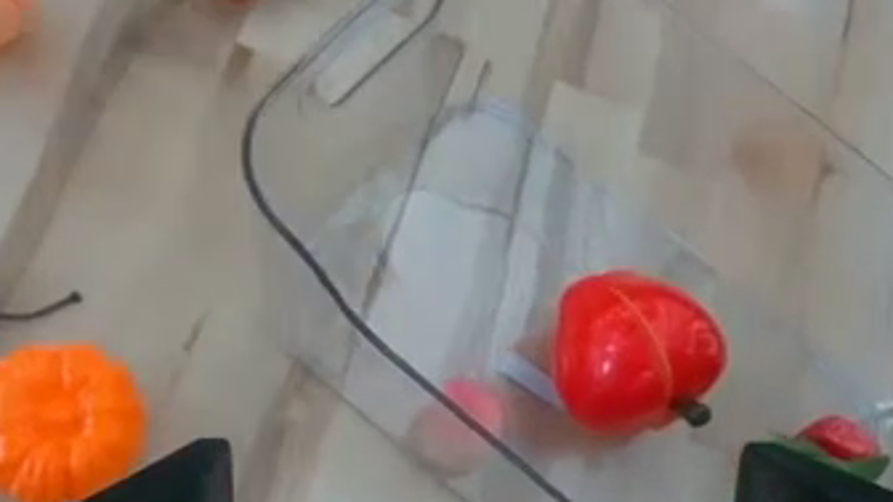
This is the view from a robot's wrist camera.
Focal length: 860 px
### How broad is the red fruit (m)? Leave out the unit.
0.061

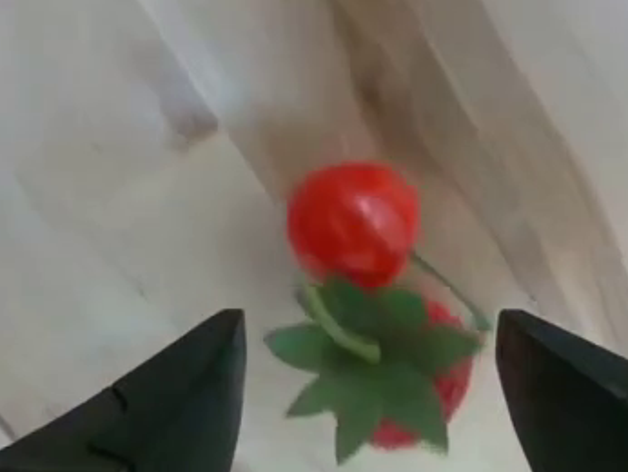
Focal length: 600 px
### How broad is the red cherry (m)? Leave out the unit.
0.025

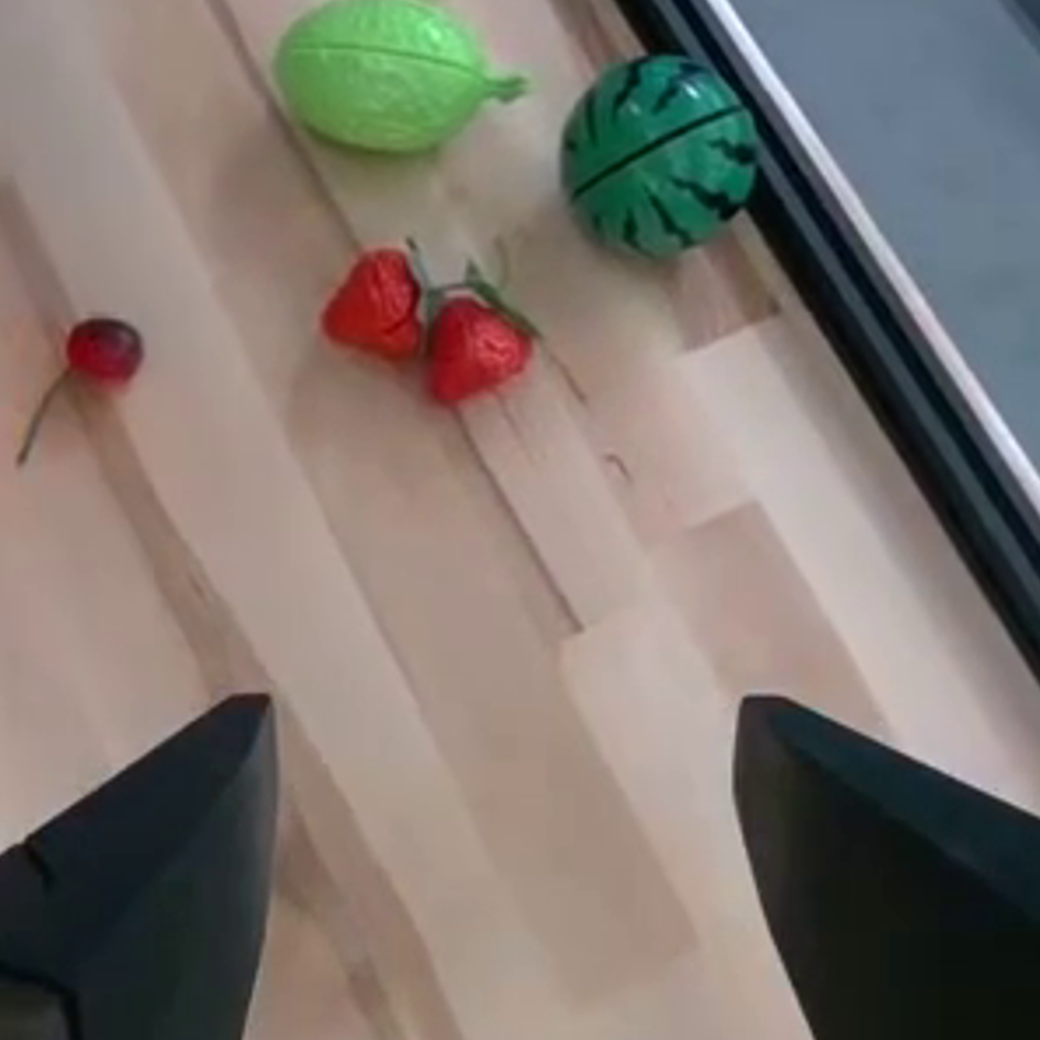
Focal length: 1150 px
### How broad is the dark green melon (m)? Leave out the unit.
0.058

